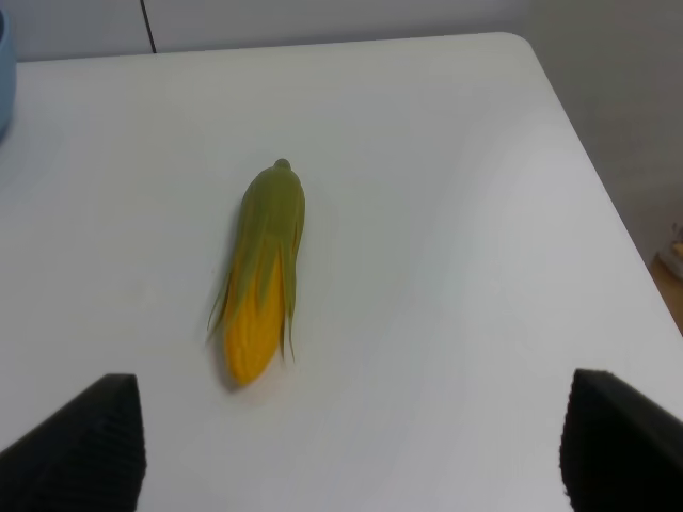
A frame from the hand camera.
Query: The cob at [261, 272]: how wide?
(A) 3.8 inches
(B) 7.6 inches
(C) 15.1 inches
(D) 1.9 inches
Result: (D) 1.9 inches
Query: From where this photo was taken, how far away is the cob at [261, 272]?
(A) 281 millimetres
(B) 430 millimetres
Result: (B) 430 millimetres
